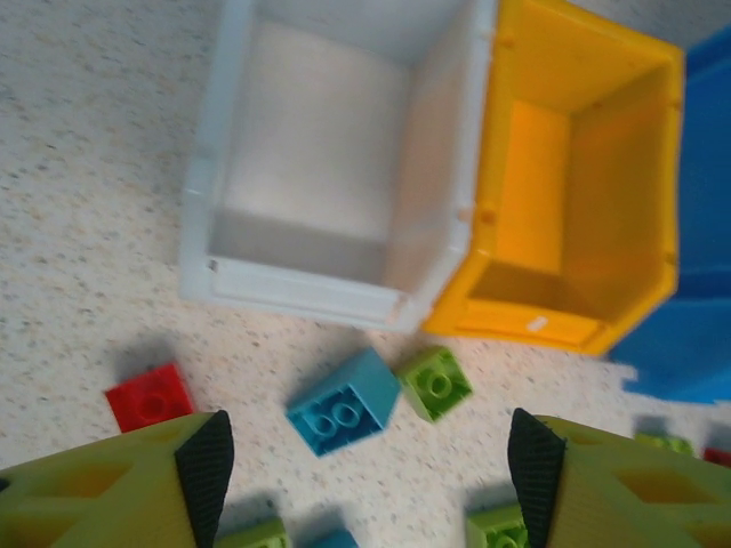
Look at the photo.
Q: Would cropping away the right half of the photo leave the part of the yellow-orange bin located at 571,184 in it?
A: no
Q: A person stands opposite the camera, facing it. Is 'reach right from the red brick located at 150,395' the right advice for getting the light blue brick located at 344,407?
A: no
Q: If a person has spotted the green brick located at 434,383, is looking rightward in the picture the right advice for finding the red brick located at 150,395?
A: no
Q: If a hand at the photo's centre reaches for the yellow-orange bin located at 571,184, does it go left or right?
A: right
